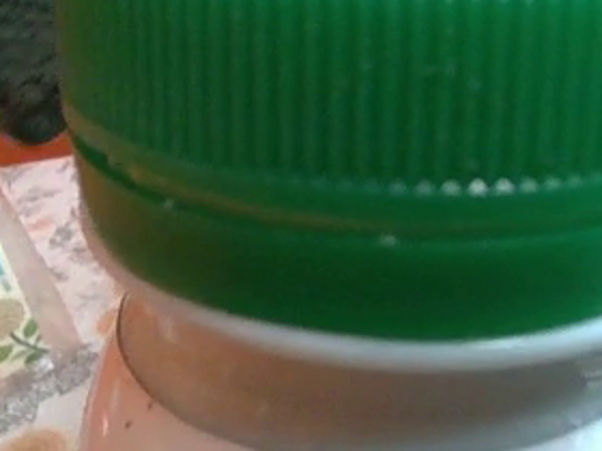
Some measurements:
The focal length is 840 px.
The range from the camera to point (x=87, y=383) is 436 millimeters.
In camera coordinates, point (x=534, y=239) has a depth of 45 millimeters.
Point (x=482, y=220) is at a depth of 44 millimeters.
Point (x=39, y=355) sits 443 millimeters from the camera.
